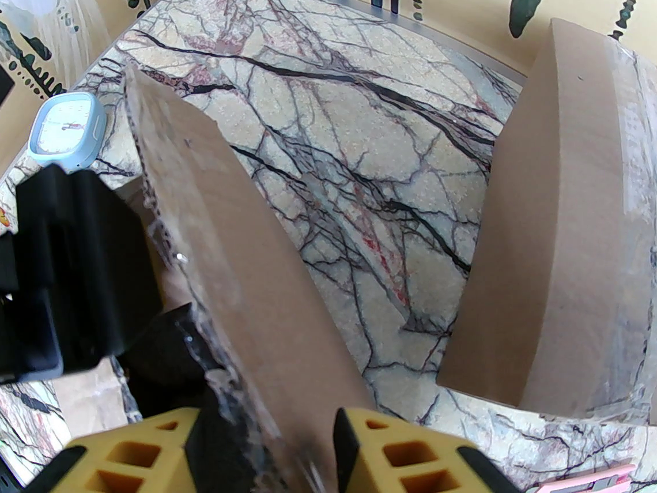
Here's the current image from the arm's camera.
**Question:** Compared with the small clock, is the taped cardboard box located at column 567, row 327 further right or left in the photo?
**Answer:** right

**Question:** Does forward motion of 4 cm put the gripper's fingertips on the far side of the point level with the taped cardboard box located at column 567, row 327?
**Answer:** yes

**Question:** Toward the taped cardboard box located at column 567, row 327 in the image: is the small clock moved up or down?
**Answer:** down

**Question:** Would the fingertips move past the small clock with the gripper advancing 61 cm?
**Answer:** yes

